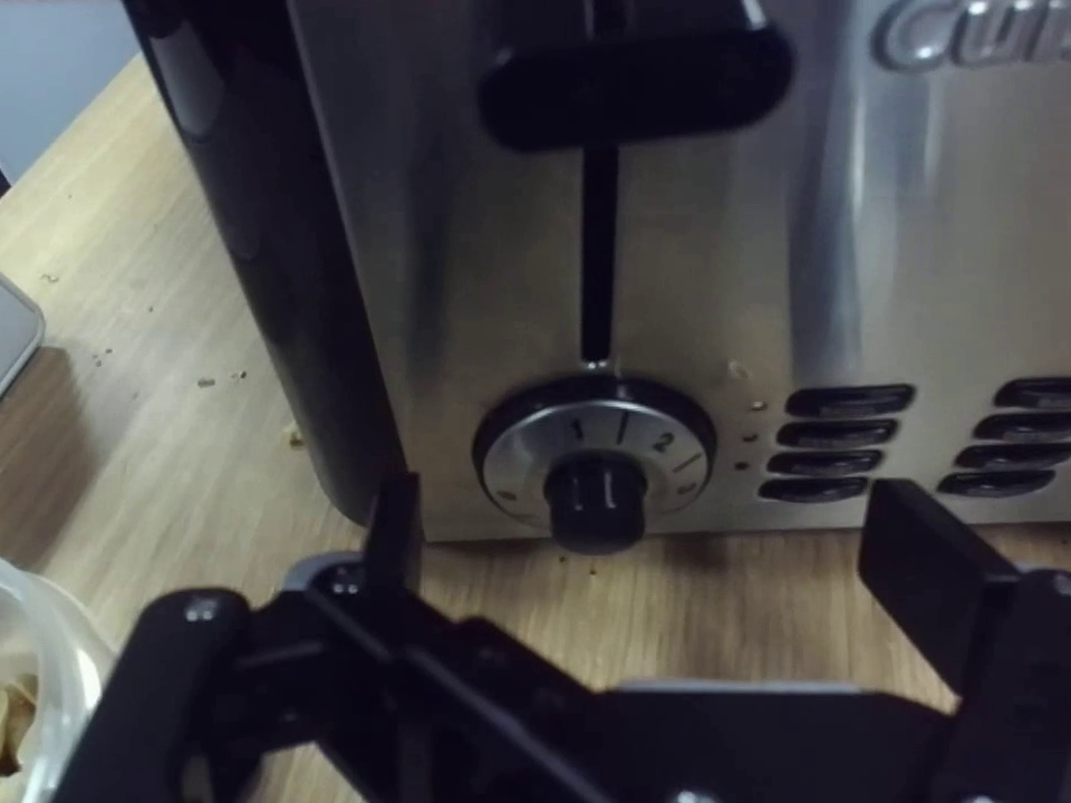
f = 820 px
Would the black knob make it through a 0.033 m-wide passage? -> yes
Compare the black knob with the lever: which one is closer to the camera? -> Should be the lever.
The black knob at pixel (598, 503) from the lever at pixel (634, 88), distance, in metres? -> About 0.081 m.
